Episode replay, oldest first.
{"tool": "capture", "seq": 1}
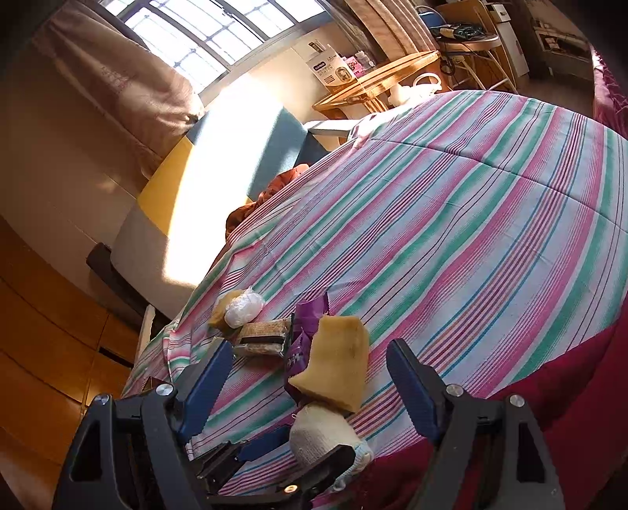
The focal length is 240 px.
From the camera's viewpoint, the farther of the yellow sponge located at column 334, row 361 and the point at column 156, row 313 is the point at column 156, row 313.
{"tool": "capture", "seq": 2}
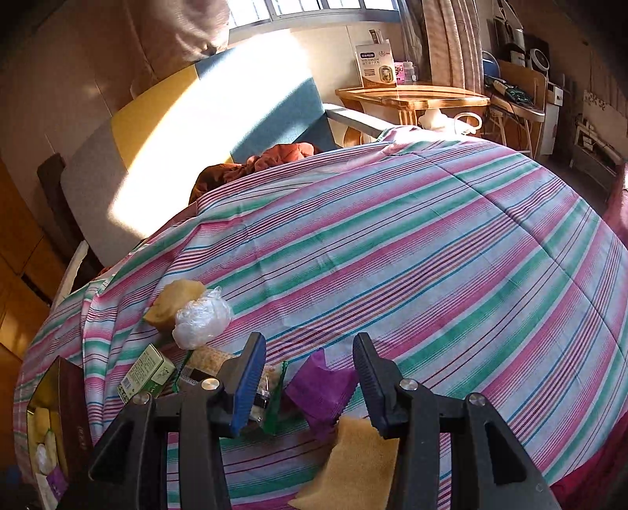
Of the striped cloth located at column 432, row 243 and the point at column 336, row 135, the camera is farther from the point at column 336, row 135.
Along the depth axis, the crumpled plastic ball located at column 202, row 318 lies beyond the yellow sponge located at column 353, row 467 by 4.0 inches.
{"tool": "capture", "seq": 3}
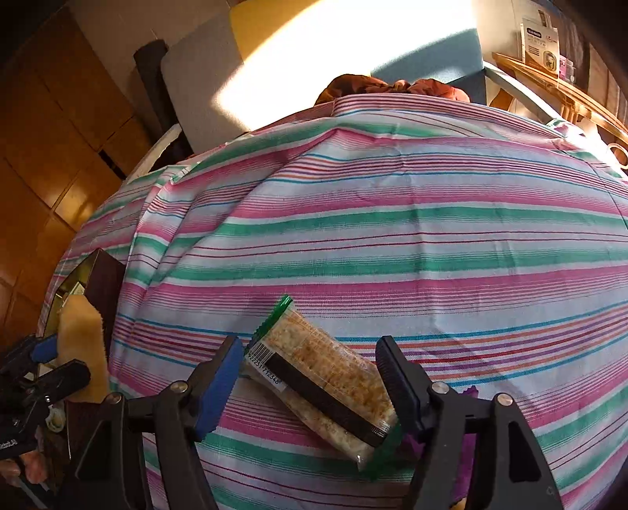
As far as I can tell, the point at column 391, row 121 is 8.5 inches from the camera.
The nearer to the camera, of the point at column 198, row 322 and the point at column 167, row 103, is the point at column 198, row 322.
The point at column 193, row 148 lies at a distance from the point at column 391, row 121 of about 36.7 inches.
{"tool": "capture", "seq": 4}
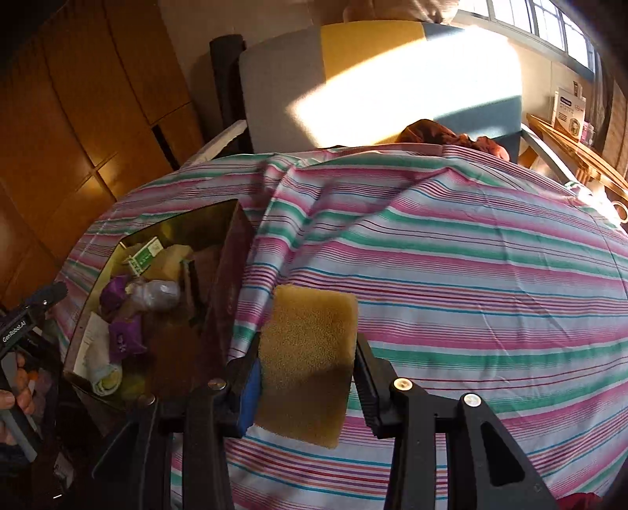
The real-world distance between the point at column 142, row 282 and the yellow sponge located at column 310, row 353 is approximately 11.0 inches.
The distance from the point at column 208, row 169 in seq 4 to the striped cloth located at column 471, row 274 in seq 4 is 22.0 inches.
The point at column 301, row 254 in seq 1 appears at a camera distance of 15.3 inches.
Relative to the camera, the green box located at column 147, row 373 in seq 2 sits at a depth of 7.3 inches.
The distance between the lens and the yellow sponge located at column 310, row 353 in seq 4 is 3.7 inches.
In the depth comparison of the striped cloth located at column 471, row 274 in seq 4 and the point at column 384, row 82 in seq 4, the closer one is the striped cloth located at column 471, row 274 in seq 4.
